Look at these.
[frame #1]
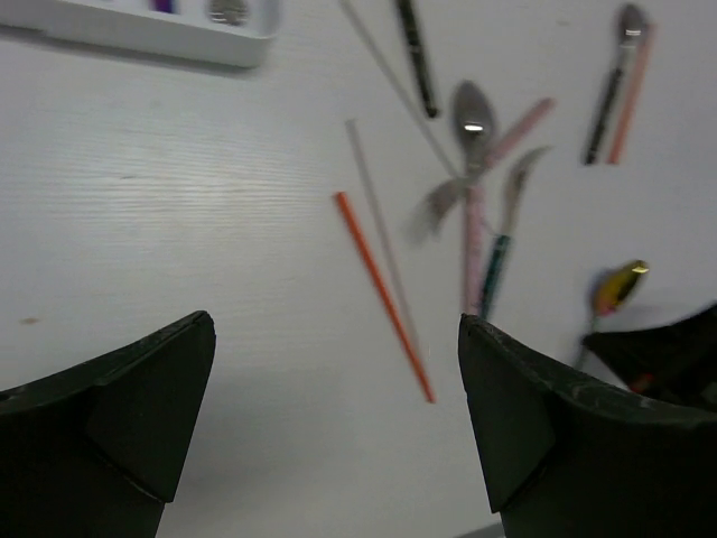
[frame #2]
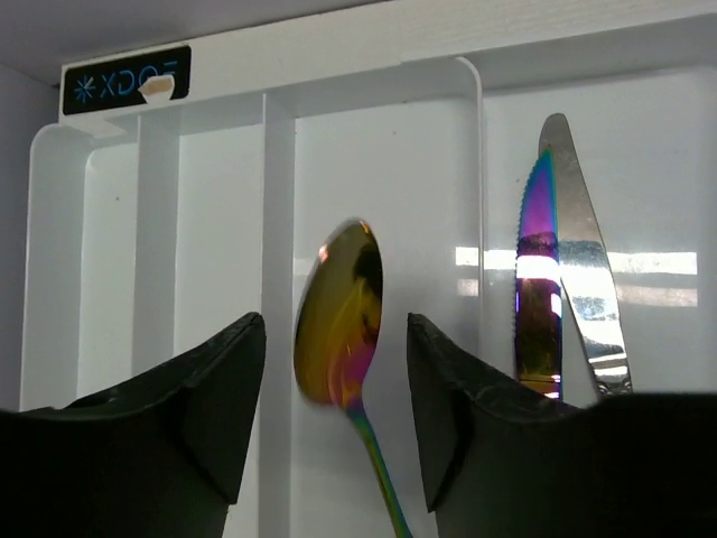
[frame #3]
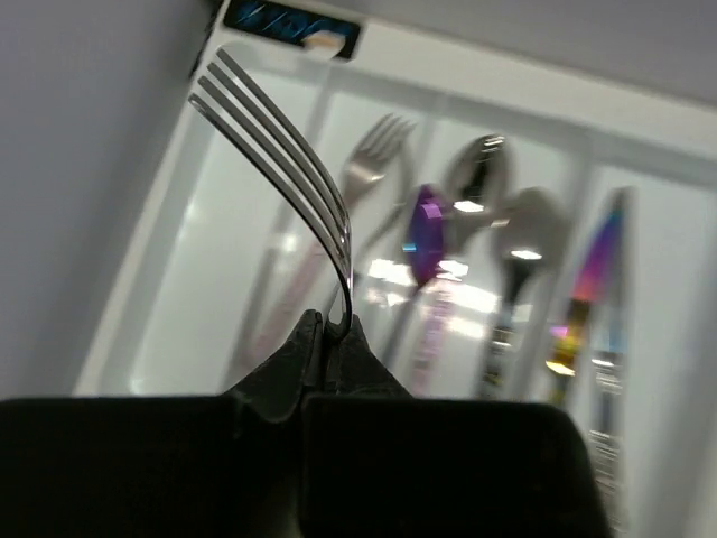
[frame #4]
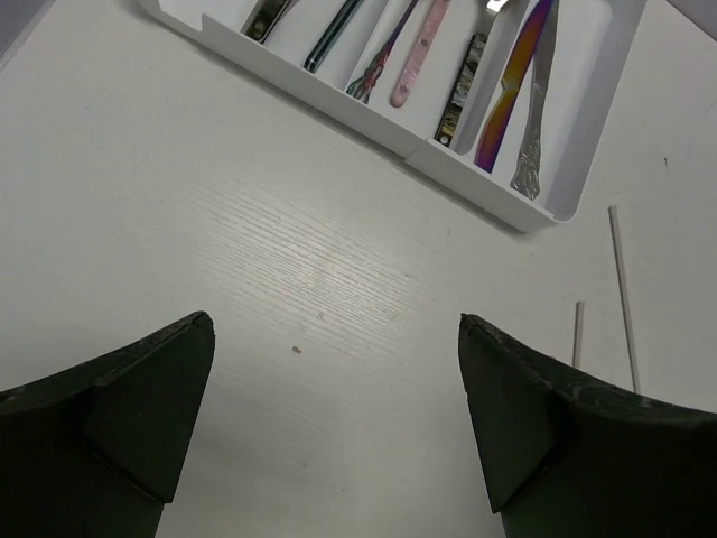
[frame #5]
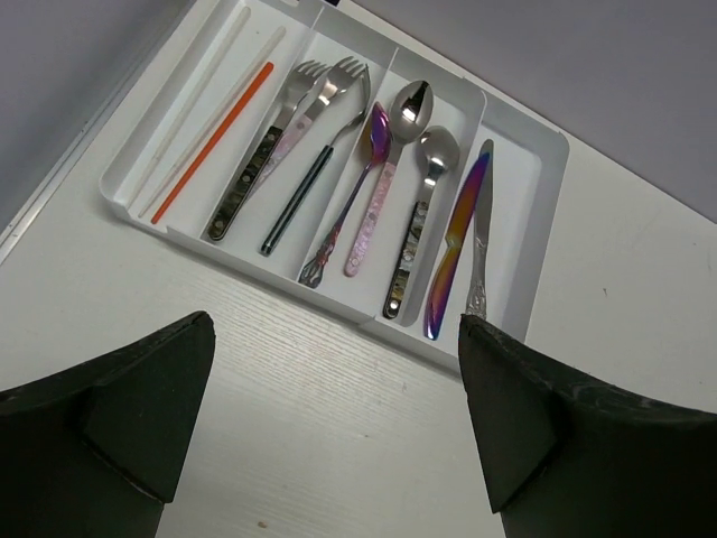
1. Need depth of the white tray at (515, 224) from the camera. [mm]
458 millimeters
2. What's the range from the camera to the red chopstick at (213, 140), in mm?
382 millimeters
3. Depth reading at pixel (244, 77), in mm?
405 millimeters
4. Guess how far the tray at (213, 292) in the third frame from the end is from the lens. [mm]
317 millimeters
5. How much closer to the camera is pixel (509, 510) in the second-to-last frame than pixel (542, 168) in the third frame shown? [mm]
198 millimeters
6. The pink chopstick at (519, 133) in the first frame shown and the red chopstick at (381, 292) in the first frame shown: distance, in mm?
209 millimeters
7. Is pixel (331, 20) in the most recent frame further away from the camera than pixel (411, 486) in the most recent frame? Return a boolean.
true
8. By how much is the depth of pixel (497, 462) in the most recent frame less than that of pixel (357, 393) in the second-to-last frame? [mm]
212 millimeters
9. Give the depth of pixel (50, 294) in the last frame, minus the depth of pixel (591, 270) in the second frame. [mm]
129 millimeters
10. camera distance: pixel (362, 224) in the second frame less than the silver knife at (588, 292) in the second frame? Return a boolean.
false
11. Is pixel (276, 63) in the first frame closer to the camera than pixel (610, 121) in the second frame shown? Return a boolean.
false
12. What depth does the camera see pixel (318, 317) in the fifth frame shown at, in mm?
373 millimeters
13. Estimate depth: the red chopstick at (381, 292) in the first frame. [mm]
348 millimeters
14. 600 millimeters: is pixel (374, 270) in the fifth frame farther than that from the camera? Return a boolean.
false
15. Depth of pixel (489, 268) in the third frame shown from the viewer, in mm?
296 millimeters
